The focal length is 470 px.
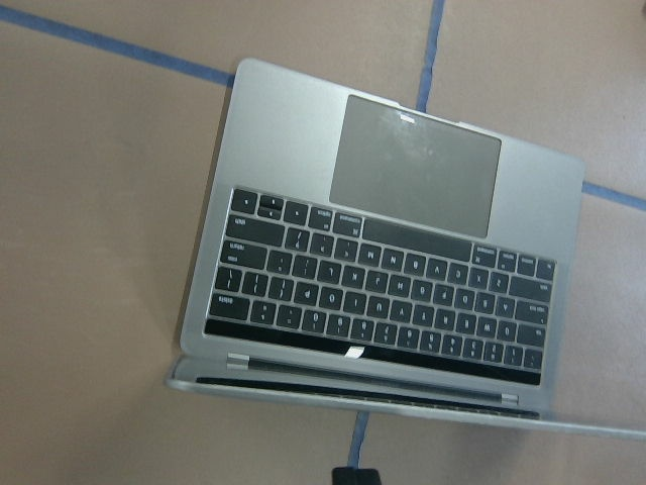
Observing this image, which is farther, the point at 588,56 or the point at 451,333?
the point at 588,56

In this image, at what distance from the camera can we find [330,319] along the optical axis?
1.138ft

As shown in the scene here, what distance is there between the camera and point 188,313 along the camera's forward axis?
0.322 metres

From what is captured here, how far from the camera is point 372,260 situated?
35.7 centimetres

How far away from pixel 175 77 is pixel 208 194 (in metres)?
0.087

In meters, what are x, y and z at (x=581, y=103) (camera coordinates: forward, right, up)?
(0.424, 0.234, 0.128)

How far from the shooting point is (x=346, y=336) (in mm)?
351

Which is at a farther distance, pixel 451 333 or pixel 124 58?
pixel 451 333

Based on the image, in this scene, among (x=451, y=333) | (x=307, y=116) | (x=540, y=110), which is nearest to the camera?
(x=307, y=116)

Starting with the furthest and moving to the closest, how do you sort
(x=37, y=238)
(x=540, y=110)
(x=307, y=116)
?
(x=540, y=110), (x=307, y=116), (x=37, y=238)

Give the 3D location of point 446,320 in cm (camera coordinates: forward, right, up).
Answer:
(37.1, 9.7, -6.0)

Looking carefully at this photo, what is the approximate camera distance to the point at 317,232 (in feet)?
1.142

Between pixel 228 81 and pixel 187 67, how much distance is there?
3.0cm

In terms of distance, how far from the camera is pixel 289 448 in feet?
1.129

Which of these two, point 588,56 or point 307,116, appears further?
point 588,56

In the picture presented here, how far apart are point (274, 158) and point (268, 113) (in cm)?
3.3

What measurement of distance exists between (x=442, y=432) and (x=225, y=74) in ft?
1.060

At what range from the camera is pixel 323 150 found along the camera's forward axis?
0.352m

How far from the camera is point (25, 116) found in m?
0.310

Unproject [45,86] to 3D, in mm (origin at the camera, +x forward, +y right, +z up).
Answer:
(313, -186, 106)

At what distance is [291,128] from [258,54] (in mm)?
62

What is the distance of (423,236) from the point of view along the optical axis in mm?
369

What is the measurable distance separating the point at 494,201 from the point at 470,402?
0.534 ft
